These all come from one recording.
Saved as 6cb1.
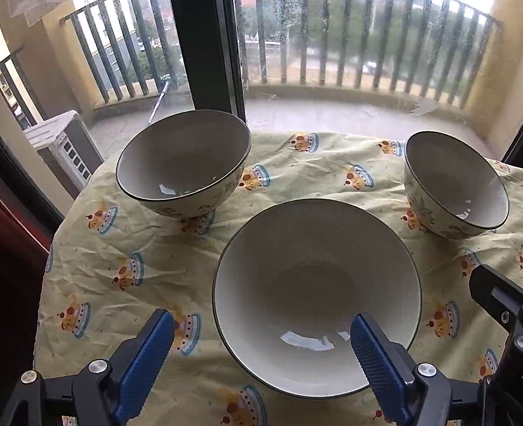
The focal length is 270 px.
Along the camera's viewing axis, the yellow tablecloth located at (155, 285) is 0.224 m out.
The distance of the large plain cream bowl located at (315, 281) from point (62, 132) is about 1.385 m.
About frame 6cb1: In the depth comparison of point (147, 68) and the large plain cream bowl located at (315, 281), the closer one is the large plain cream bowl located at (315, 281).
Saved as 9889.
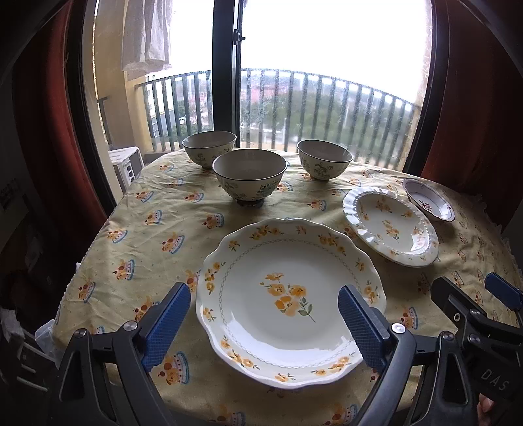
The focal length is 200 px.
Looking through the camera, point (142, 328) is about 0.066 m away.
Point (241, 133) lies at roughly 0.718 m from the camera.
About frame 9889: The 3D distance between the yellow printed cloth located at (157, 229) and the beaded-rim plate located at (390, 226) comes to 0.428 m.
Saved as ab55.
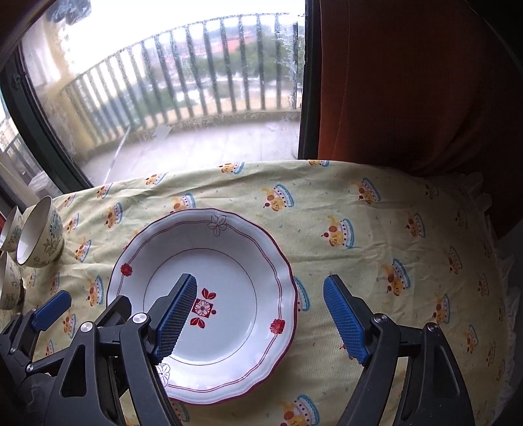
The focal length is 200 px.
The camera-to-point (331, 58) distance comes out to 0.171 m.
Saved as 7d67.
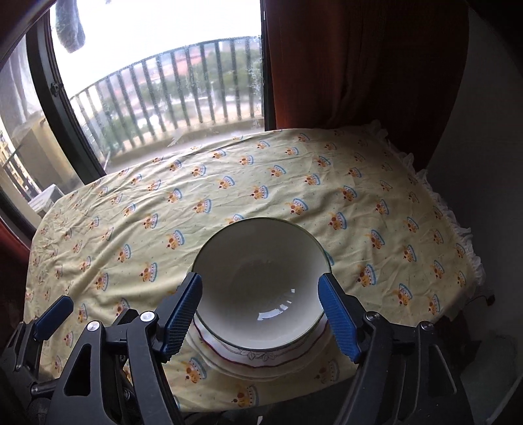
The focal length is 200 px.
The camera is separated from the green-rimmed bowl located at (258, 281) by 0.204 m.
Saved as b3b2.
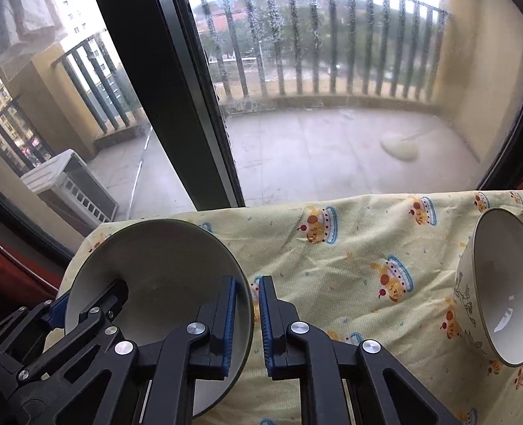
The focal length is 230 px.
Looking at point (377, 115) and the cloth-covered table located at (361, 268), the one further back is point (377, 115).
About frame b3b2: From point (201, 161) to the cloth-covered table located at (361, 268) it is 0.270 m.
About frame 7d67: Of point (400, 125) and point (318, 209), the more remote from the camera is point (400, 125).
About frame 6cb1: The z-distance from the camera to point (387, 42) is 0.385 m.
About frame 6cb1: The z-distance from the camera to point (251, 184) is 0.292 m.
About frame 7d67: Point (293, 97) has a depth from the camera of 0.490 m.
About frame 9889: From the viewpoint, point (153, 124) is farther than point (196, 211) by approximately 1.657 m.
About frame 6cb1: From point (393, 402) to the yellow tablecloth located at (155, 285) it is 0.216 m.
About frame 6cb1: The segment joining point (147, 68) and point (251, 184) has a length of 2.075 m.
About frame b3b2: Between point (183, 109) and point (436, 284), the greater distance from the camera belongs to point (183, 109).
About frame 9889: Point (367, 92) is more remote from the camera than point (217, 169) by 0.203 m.
